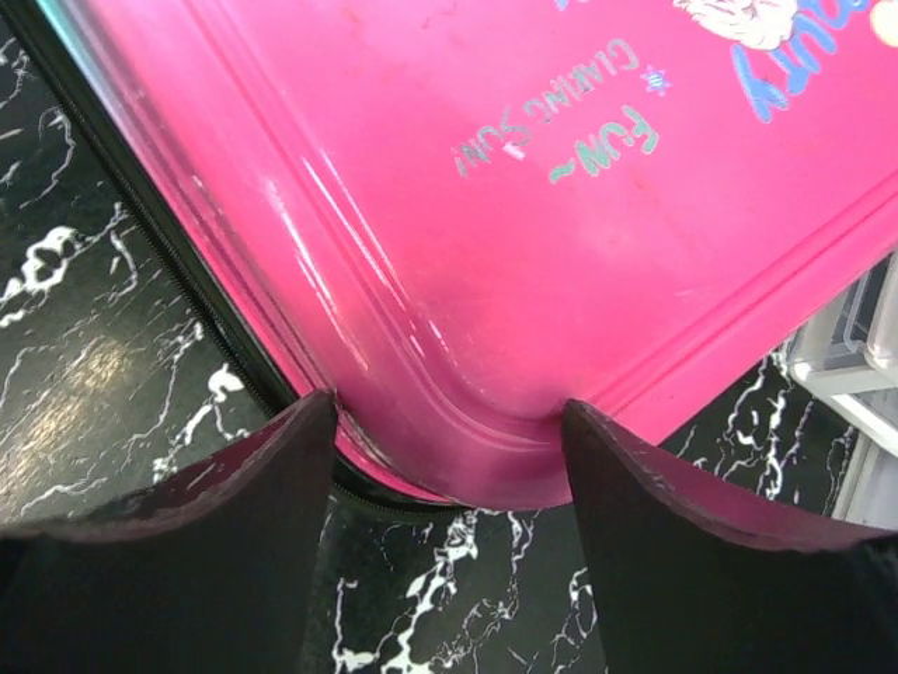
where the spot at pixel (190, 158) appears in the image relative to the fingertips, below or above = above
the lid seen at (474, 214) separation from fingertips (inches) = 2
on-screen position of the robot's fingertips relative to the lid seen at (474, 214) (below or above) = below
